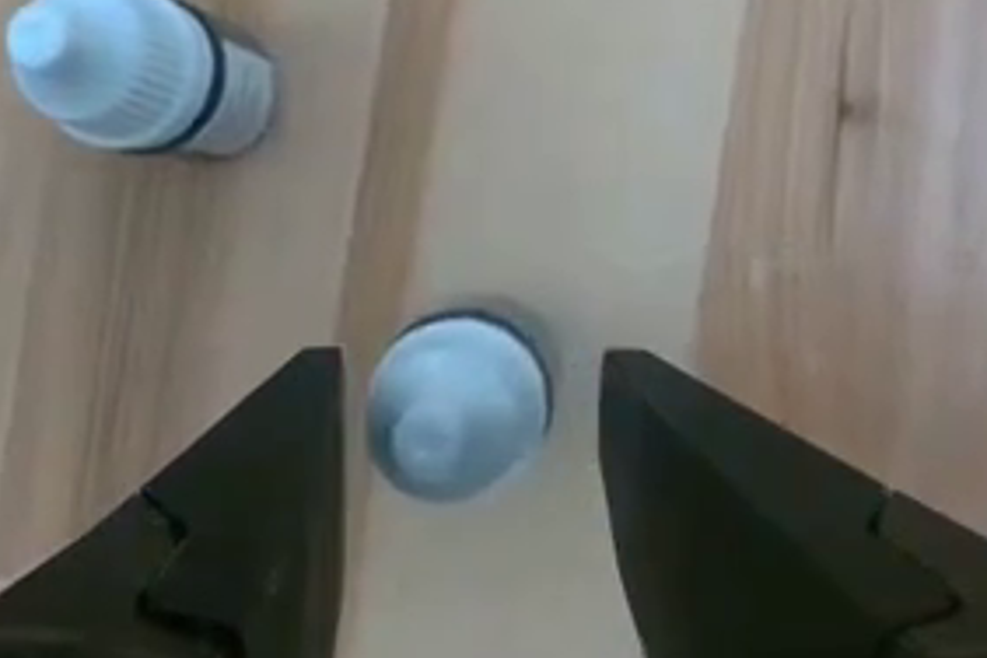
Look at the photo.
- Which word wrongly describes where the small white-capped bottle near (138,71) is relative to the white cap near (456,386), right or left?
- right
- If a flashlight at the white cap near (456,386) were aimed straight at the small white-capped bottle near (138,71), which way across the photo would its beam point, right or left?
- left
